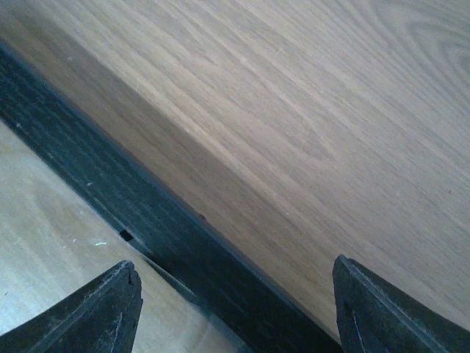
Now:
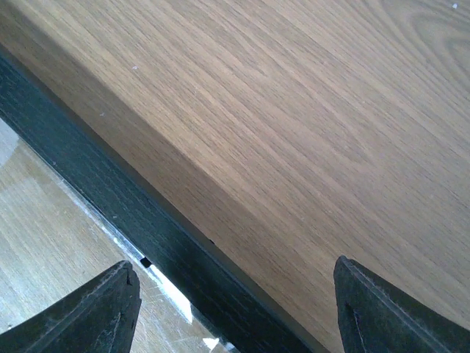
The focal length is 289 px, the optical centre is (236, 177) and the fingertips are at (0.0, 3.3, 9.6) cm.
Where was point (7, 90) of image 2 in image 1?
out of view
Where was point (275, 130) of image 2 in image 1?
[225, 124]
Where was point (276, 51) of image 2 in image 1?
[227, 38]
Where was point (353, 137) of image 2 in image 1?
[312, 130]
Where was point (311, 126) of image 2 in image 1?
[266, 119]
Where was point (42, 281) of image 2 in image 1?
out of view
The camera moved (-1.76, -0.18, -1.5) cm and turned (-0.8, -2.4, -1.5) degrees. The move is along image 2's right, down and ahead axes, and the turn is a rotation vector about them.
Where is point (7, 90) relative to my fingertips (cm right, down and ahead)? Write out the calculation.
In image 1: out of view, so can't triangulate
Depth by eye ≈ 12.9 cm
Right of the camera ≈ -10.4 cm
Down from the camera ≈ -4.0 cm
Offset = (right, down, depth) - fingertips = (-10.4, -4.0, 12.9) - (0.0, 3.3, 9.6) = (-10.4, -7.3, 3.3) cm
Between the fingers? no
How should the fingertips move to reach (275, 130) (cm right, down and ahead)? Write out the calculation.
In image 1: (225, 124)
Lens distortion: small
Without the rotation = (225, 124) rotated by (0.8, 2.4, 1.5) degrees = (239, 120)
Shift in x = 239 - 275 = -36 px
Pixels from centre = 239 - 236 = 3 px
Depth = (focal length · move right - pixels from centre · move ahead) / shift = (289 · (-1.76) - 3 · (-1.5)) / (-36) = (-508.64 - (-4.5)) / (-36) = -504.14 / (-36) = 14.0 cm
Right of the camera = (x - centre x) · depth / focal length = (275 - 236) · 14.0 / 289 = 1.9 cm
Down from the camera = (y - centre y) · depth / focal length = (130 - 177) · 14.0 / 289 = -2.3 cm
Offset = (right, down, depth) - fingertips = (1.9, -2.3, 14.0) - (0.0, 3.3, 9.6) = (1.9, -5.6, 4.4) cm
Between the fingers? no
